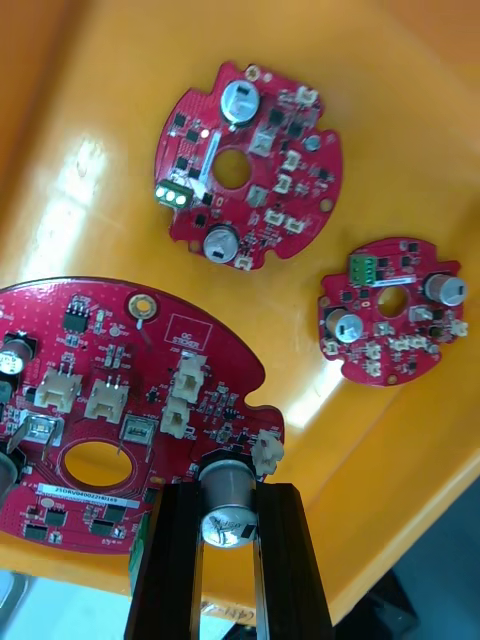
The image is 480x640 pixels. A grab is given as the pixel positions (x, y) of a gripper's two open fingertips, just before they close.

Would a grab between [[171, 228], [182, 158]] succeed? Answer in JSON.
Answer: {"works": true}

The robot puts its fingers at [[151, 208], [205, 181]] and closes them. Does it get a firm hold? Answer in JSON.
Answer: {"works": true}

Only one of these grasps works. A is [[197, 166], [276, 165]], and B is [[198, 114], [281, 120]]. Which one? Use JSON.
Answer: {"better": "B", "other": "misses"}

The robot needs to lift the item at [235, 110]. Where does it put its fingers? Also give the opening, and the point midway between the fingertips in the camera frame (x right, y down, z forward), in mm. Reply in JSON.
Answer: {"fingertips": [[199, 103], [281, 108]], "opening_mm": 37, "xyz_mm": [4, -93, 178]}

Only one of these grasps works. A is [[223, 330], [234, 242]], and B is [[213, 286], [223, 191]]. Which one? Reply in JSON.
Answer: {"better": "B", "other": "finger_hits_object"}

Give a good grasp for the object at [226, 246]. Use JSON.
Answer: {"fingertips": [[186, 228], [257, 253]]}

